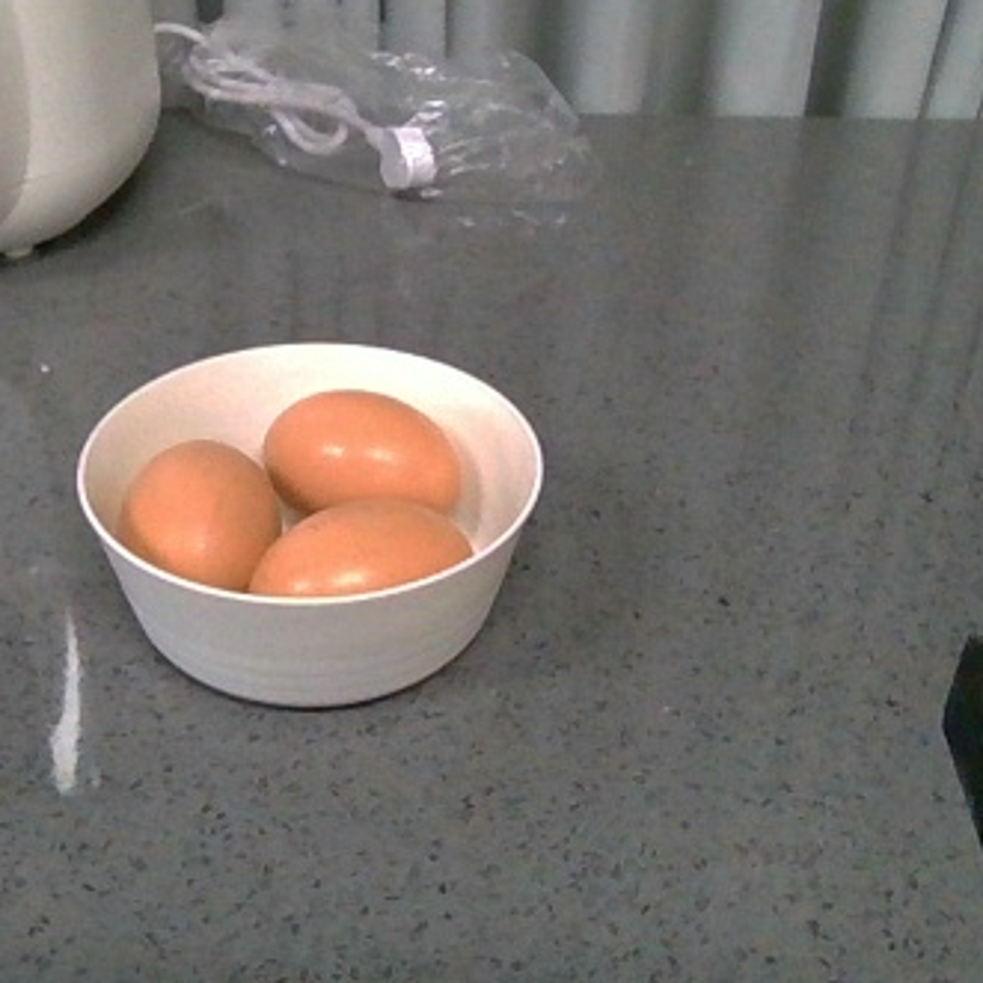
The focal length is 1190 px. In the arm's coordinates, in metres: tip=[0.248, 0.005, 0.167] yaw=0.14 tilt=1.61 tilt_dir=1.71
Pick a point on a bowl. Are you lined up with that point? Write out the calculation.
Bowl: at (250, 645)
Where the gripper would land, going straight down: below the picture
Gap right in the picture ≈ -0.033 m
Gap up in the picture ≈ 0.136 m
Picture right, in the arm's axes = (cos(yaw), sin(yaw)) = (cos(0.14), sin(0.14)) = (0.990, 0.140)
Picture up, in the arm's axes = (-sin(yaw), cos(yaw)) = (-0.140, 0.990)
Move = gap right × picture right + gap up × picture up = -0.033 × (0.990, 0.140) + 0.136 × (-0.140, 0.990) = (-0.052, 0.130) m
Goal = tip + move = (0.248, 0.005) + (-0.052, 0.130) = (0.196, 0.135) m
Length of the move = √((-0.052)² + 0.130²) = 0.140 m
Lined up (within 0.02 m)? 0.140 ≥ 0.02, so no
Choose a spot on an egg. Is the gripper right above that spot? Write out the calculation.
Egg: at (200, 518)
Where the gripper would land, going straight down: below the picture
Gap right in the picture ≈ -0.047 m
Gap up in the picture ≈ 0.168 m
Picture right, in the arm's axes = (cos(yaw), sin(yaw)) = (cos(0.14), sin(0.14)) = (0.990, 0.140)
Picture up, in the arm's axes = (-sin(yaw), cos(yaw)) = (-0.140, 0.990)
Move = gap right × picture right + gap up × picture up = -0.047 × (0.990, 0.140) + 0.168 × (-0.140, 0.990) = (-0.070, 0.160) m
Goal = tip + move = (0.248, 0.005) + (-0.070, 0.160) = (0.178, 0.165) m
Length of the move = √((-0.070)² + 0.160²) = 0.175 m
Lined up (within 0.02 m)? 0.175 ≥ 0.02, so no
